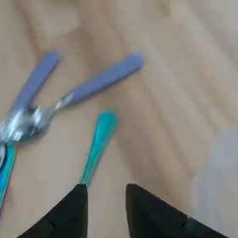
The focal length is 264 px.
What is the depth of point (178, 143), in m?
0.247
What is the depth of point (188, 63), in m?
0.271
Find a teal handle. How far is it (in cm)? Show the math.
Location: (99, 140)
Endpoints: (90, 184), (109, 111)
Span in the image = √((109 − 90)² + (184 − 111)²) = 75 px
Physical span ≈ 7.5 cm
Depth = focal length × physical span ÷ span in the image = 264 × 7.5 ÷ 75 = 26.4 cm
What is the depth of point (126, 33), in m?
0.289
